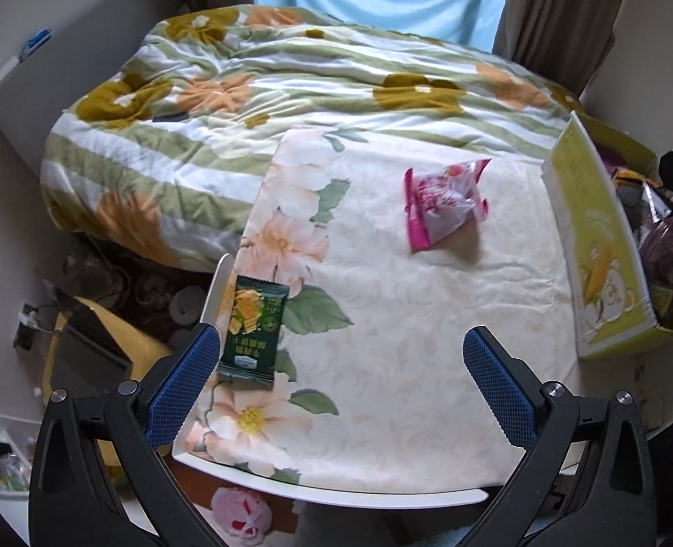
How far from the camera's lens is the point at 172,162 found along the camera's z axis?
587mm

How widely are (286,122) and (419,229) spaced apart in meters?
0.515

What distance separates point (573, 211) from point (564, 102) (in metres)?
0.994

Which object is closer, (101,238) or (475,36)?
(101,238)

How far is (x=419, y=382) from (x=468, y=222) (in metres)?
0.189

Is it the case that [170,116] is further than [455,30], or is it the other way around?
[455,30]

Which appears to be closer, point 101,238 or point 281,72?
point 101,238

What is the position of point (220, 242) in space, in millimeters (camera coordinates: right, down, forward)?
(-237, -60, 557)

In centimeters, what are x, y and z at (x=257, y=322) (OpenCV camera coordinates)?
(-7.2, 4.5, 25.7)

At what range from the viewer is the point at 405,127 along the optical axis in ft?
2.023

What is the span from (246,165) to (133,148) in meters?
0.338

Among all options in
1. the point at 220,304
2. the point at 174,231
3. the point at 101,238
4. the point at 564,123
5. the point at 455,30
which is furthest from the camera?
the point at 455,30

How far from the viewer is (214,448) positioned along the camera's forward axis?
0.663ft

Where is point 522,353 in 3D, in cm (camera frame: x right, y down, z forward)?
(19.3, 8.9, 25.1)

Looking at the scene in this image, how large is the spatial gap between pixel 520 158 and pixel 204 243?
0.803 meters

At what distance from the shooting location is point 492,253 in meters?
0.296

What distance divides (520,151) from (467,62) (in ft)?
1.389

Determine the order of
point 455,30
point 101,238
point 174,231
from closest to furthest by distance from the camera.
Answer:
1. point 174,231
2. point 101,238
3. point 455,30

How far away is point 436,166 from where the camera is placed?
34.6cm

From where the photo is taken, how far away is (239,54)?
76.3 cm

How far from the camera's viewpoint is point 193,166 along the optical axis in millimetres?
590

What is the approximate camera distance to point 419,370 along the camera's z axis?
24.9 centimetres

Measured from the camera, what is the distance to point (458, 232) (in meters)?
0.305
